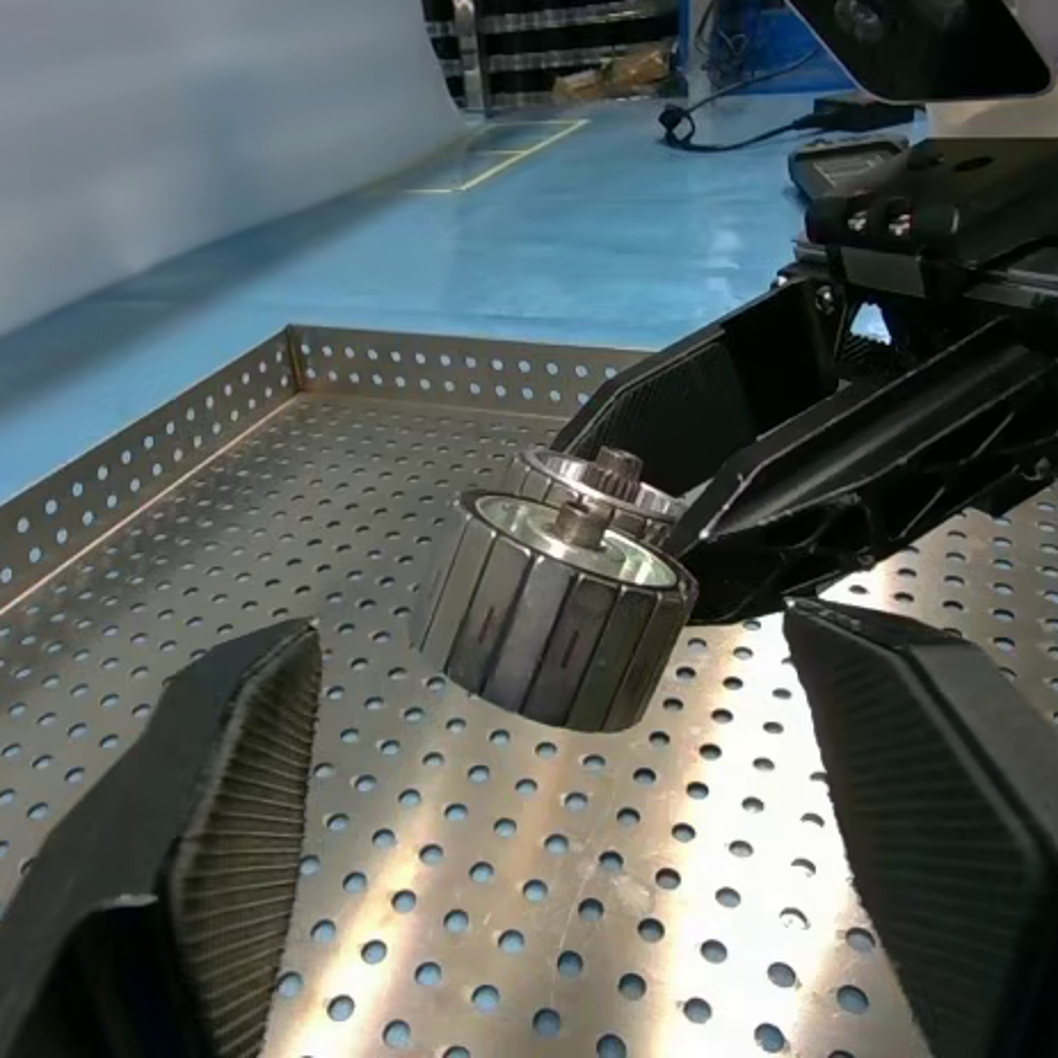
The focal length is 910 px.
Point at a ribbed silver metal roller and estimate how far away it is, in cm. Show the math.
Position in the image: (551, 613)
Edges: (440, 564), (668, 653)
Size in pixels = √((668 − 440)² + (653 − 564)²) = 245 px
Real size ≈ 3.0 cm
Distance from the camera = focal length × real size ÷ size in pixels = 910 × 3.0 ÷ 245 = 11.1 cm
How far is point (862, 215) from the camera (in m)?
0.15
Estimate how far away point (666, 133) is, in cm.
109.9
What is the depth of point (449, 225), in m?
0.85
